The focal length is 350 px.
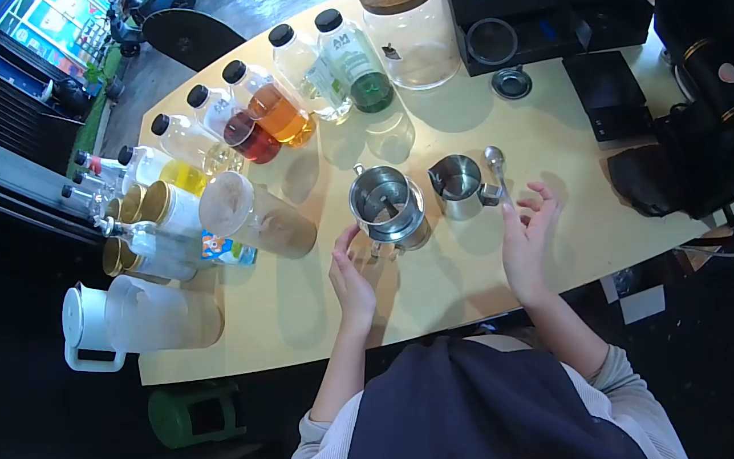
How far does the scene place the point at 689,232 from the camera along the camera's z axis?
1.314ft

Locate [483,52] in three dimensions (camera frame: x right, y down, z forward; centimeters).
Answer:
(21.3, -33.9, 57.8)

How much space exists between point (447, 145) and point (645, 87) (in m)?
0.40

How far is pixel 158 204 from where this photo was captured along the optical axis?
1.861 ft

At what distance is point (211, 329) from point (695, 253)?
149.3cm

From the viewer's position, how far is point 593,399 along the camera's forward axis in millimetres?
218

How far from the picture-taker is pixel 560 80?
521mm

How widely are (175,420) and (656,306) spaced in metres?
1.89

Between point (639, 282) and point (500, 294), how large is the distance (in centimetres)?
78.9

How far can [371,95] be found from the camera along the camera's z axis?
62.3 centimetres

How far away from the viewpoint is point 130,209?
24.10 inches

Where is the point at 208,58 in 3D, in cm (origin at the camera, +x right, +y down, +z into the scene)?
(-54.4, -56.8, 98.9)

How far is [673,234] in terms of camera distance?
0.41 meters

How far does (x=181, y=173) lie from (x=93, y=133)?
4.60 m

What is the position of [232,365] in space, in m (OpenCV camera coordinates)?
(-0.273, 0.266, 0.626)

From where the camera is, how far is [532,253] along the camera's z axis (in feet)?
1.28

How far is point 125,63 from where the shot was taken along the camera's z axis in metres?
3.83
